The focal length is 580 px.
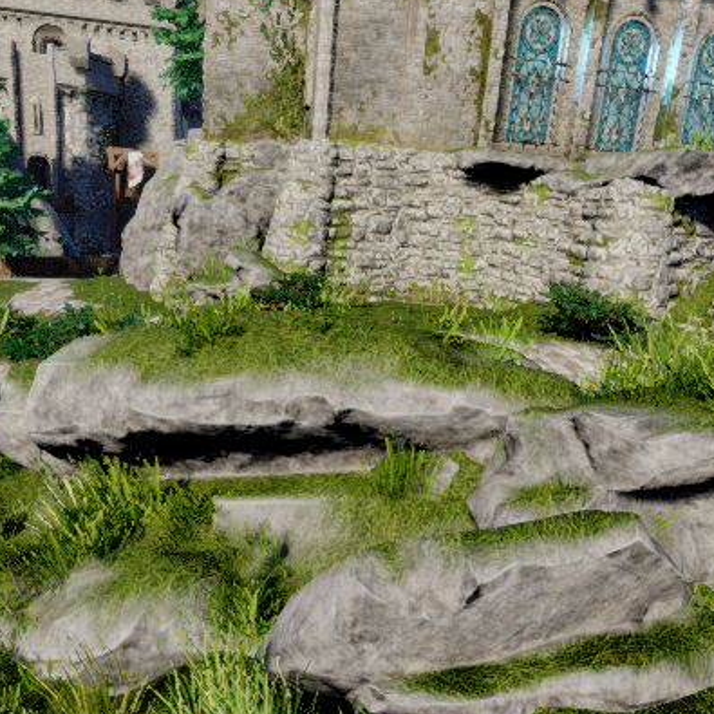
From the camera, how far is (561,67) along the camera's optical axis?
17516 millimetres

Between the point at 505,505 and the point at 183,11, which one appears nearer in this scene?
the point at 505,505

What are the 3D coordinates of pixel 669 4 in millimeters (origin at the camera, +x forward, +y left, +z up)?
(17788, -9352, 10586)

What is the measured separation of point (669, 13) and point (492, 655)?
20.5 m

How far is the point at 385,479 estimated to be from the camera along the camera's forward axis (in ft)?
21.2

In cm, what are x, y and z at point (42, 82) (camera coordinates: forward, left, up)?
(4383, 2454, 2138)

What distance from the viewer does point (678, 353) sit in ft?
19.1

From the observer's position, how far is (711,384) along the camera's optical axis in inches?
205

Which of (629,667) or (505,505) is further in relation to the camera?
(505,505)

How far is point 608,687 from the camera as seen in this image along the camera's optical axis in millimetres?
3516

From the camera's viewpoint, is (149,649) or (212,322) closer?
(149,649)

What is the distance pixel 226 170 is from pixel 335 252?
16.6 feet

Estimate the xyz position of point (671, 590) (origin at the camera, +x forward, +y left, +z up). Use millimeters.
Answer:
(4178, -2199, -1638)

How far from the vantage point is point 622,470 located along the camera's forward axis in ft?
16.6

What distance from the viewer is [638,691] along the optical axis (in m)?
3.57

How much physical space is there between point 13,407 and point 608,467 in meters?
9.11

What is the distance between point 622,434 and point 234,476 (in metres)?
4.65

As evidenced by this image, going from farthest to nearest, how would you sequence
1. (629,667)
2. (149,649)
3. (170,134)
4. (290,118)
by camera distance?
(170,134) > (290,118) > (149,649) > (629,667)

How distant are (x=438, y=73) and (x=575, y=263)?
6.94 metres

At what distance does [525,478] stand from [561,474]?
314mm

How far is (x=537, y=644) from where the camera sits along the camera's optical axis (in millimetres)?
3869

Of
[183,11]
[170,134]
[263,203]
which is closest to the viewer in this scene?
[263,203]

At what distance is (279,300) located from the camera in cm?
1418
